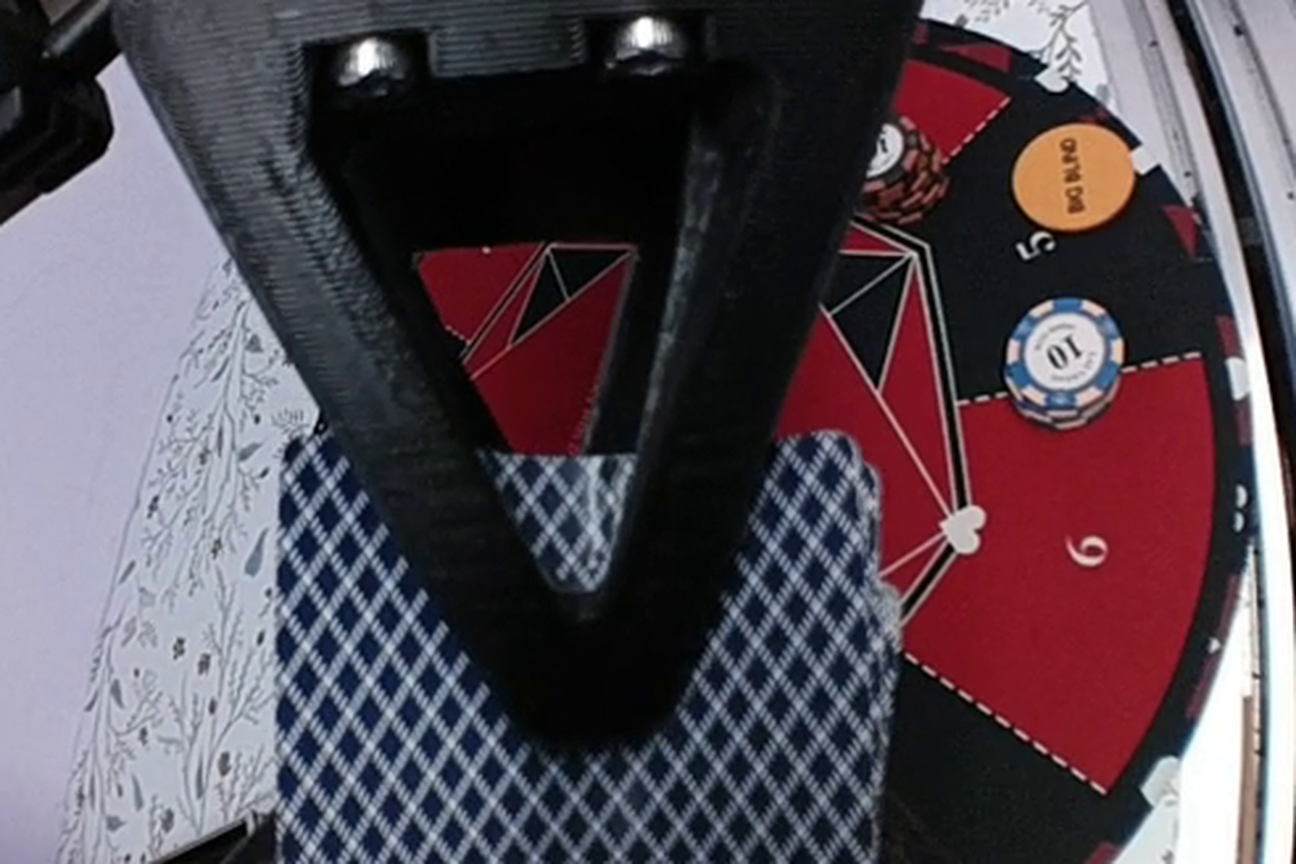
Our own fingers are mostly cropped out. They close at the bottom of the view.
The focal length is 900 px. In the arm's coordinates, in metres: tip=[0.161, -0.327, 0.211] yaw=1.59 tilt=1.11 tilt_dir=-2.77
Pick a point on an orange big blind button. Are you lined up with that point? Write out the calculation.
Orange big blind button: pixel (1073, 185)
Where the gripper would land if lowered vertically: (587, 828)
Gap right in the image ~ 0.086 m
Gap up in the image ~ 0.210 m
Image right, in the arm's axes = (cos(yaw), sin(yaw)) = (cos(1.59), sin(1.59)) = (-0.019, 1.000)
Image up, in the arm's axes = (-sin(yaw), cos(yaw)) = (-1.000, -0.019)
Move = gap right * image right + gap up * image up = 0.086 * (-0.019, 1.000) + 0.210 * (-1.000, -0.019) = (-0.212, 0.082) m
Target = tip + move = (0.161, -0.327) + (-0.212, 0.082) = (-0.051, -0.245) m
Distance to move = sqrt((-0.212)**2 + 0.082**2) = 0.227 m
Lined up (within 0.02 m)? 0.227 >= 0.02, so no
